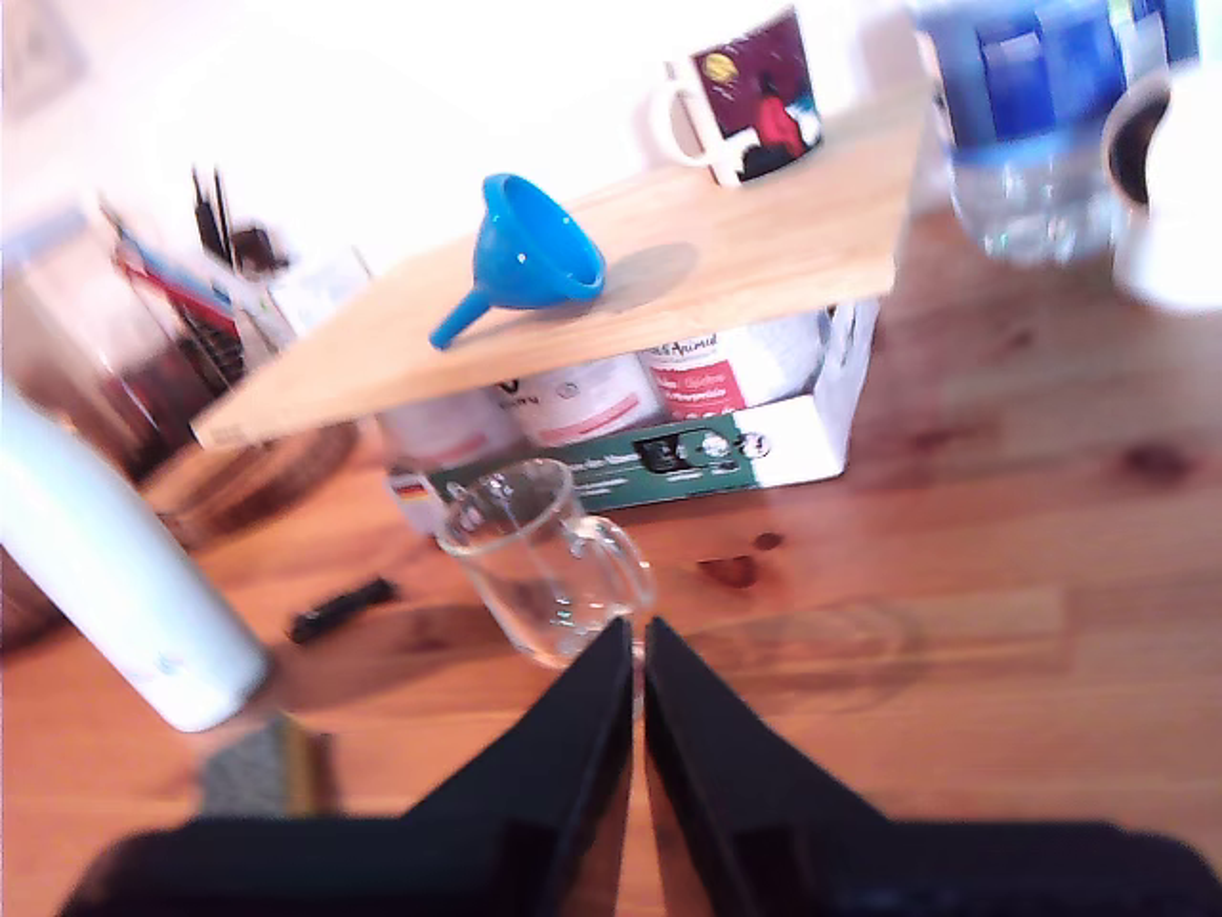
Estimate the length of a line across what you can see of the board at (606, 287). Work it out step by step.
Actual size ≈ 45.6 cm
Endpoints: (196, 430), (909, 183)
Size in the image = √((909 - 196)² + (430 - 183)²) = 755 px
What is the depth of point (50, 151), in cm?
100.9
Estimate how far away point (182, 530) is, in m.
0.778
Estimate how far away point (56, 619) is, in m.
0.781
